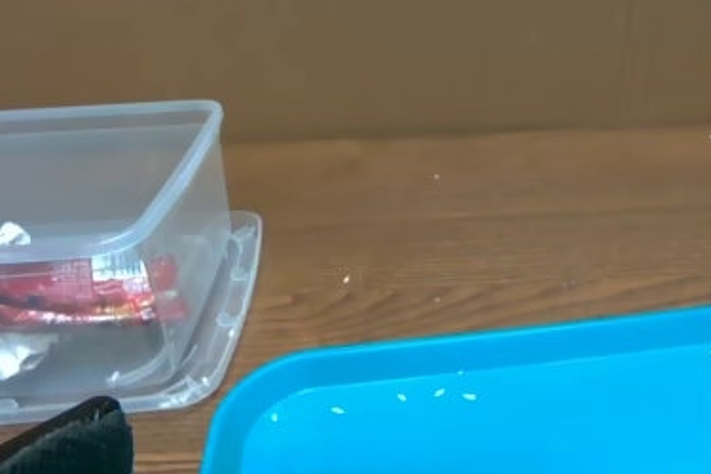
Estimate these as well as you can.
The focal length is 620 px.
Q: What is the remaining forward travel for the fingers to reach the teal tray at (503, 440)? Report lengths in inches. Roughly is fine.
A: around 6 in
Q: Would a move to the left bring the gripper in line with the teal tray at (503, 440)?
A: no
